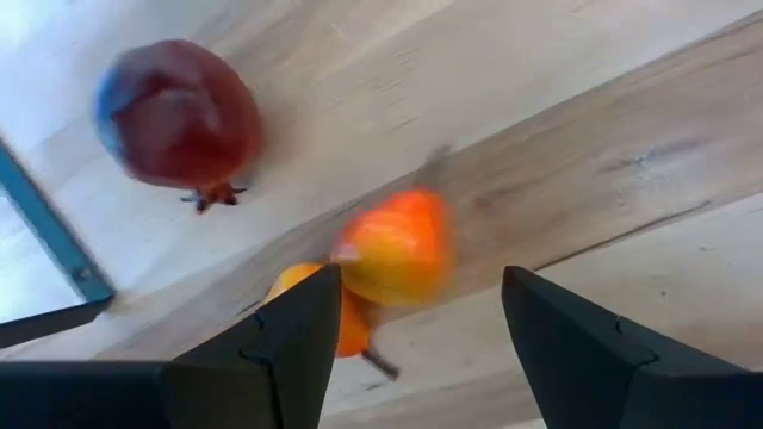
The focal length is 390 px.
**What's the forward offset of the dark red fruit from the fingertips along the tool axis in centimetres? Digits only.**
2.1

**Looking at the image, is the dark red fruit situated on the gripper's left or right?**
left

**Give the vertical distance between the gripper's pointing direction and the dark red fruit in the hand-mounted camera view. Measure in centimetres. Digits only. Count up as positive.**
4.7

